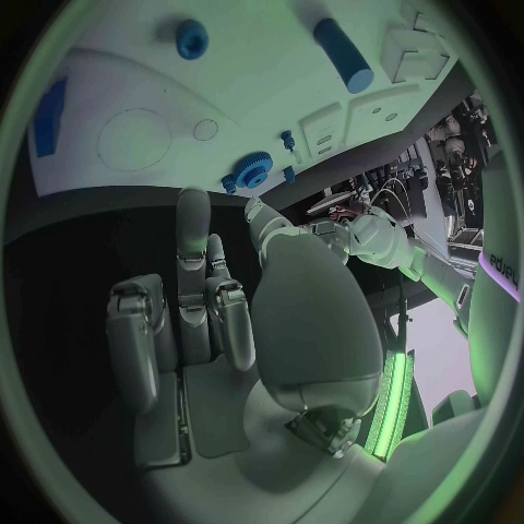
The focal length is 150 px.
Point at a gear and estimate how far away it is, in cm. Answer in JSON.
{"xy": [252, 170], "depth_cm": 19.6}
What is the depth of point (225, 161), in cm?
17.2
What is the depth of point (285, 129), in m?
0.151
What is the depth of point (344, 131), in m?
0.174
